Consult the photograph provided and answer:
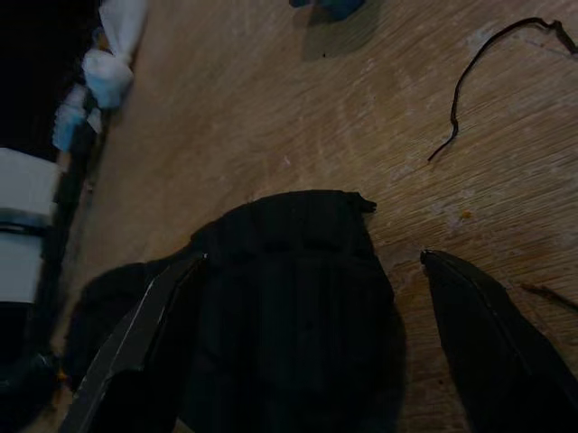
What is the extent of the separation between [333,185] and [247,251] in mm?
49

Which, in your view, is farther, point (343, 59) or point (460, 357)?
point (343, 59)

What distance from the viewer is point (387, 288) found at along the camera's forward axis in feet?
0.368

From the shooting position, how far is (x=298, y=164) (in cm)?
17.0

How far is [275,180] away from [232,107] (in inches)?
2.69

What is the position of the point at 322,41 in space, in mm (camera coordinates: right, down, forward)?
(16, -82, 176)

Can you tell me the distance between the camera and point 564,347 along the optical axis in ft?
0.292

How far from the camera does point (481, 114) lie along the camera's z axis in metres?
0.114

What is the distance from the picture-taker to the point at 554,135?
9.8 cm

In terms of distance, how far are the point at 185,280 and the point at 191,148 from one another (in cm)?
17.3

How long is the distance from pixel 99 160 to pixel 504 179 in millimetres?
403

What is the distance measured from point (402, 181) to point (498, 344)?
0.224ft

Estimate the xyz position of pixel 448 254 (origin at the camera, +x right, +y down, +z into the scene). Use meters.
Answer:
(0.042, 0.012, 0.097)

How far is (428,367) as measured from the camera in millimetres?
106

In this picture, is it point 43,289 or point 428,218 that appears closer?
point 428,218

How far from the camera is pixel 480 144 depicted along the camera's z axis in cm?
11.2

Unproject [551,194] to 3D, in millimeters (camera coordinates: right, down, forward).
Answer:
(69, -4, 96)

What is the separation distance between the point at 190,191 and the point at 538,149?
0.189 metres

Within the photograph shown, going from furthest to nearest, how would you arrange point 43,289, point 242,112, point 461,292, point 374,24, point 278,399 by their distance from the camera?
point 43,289
point 242,112
point 374,24
point 278,399
point 461,292

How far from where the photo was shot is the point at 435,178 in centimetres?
12.1

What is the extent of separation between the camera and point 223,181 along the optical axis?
0.691 feet

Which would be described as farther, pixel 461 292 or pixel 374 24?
pixel 374 24

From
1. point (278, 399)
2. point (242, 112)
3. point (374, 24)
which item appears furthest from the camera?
point (242, 112)
